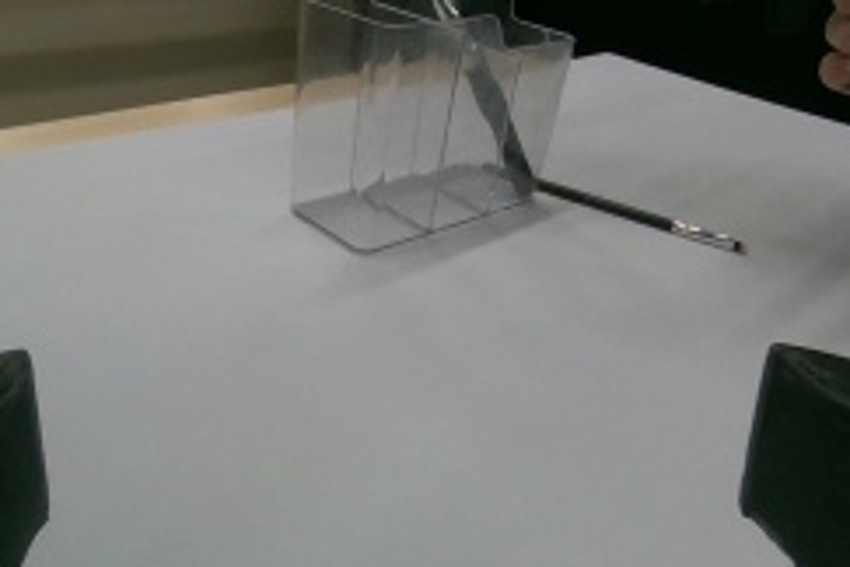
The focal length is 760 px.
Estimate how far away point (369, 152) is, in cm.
32.1
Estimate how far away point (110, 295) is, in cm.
30.0
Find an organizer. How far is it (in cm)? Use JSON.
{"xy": [428, 92], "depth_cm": 31.4}
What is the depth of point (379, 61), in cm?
30.2
